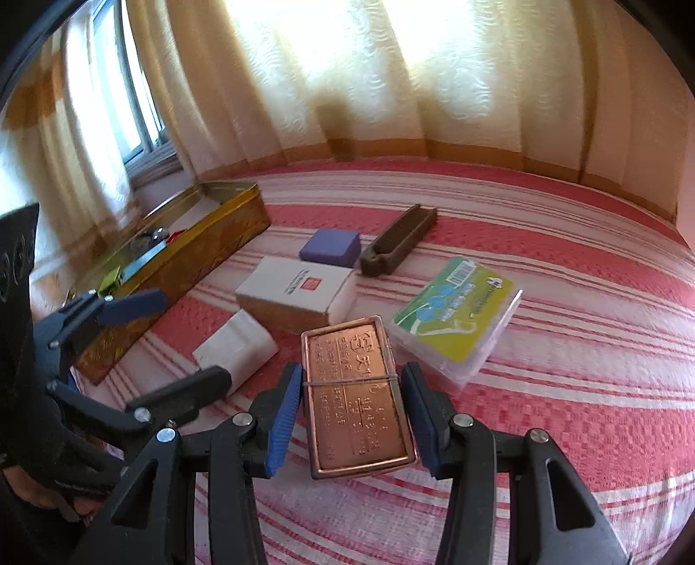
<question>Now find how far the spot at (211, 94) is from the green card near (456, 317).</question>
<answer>It comes to 57.0 cm.</answer>
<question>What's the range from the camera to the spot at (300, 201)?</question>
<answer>The camera is 32.9 cm from the spot at (300, 201).</answer>
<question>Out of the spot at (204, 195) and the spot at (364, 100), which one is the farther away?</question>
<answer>The spot at (204, 195) is more distant.</answer>
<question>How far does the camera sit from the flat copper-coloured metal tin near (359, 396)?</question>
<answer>Approximately 10.7 cm.</answer>
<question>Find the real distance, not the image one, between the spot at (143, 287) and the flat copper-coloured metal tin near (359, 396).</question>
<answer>approx 21.8 cm</answer>
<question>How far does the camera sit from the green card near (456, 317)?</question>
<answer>Close to 13.2 cm.</answer>
